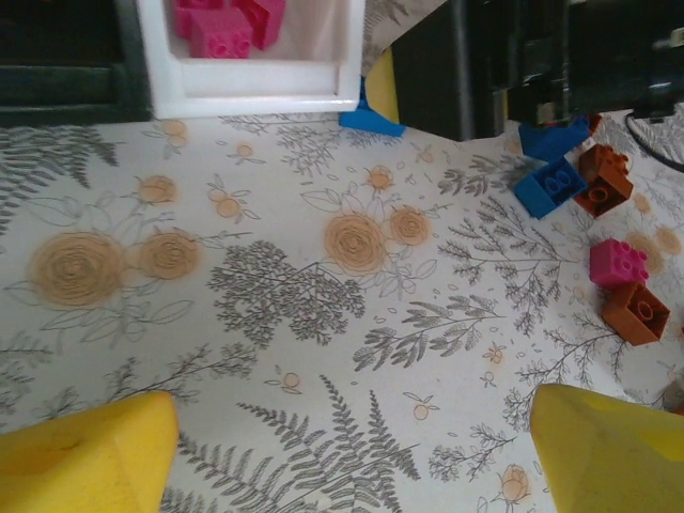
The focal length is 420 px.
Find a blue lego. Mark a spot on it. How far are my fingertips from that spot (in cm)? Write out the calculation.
Where the fingertips would meet: pixel (353, 409), depth ≈ 9.4 cm
Blue lego: pixel (557, 182), depth ≈ 31.1 cm
Forward = object depth - fingertip depth = 31.1 - 9.4 = 21.7 cm
Right of the fingertips ≈ 15.7 cm
Down from the fingertips ≈ -9.1 cm
Straight-line distance = √(forward² + right² + down²) = √(21.7² + 15.7² + (-9.1)²) = 28.3 cm
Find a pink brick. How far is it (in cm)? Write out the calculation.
Pixel: (616, 264)
Opposite edges: (619, 242), (619, 285)
Span in pixels = 285 - 242 = 43 px
Real span ≈ 3.2 cm
Distance from the camera = focal length × real span / span in pixels = 420 × 3.2 / 43 = 31.3 cm
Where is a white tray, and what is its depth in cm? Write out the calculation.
Pixel: (307, 74)
Opposite edges: (146, 59), (360, 59)
Span in pixels = 360 - 146 = 214 px
Real span ≈ 11.8 cm
Distance from the camera = focal length × real span / span in pixels = 420 × 11.8 / 214 = 23.2 cm
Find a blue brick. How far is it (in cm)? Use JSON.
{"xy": [547, 144], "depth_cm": 33.4}
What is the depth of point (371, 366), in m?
0.23
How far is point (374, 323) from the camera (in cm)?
23.9
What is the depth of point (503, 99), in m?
0.18
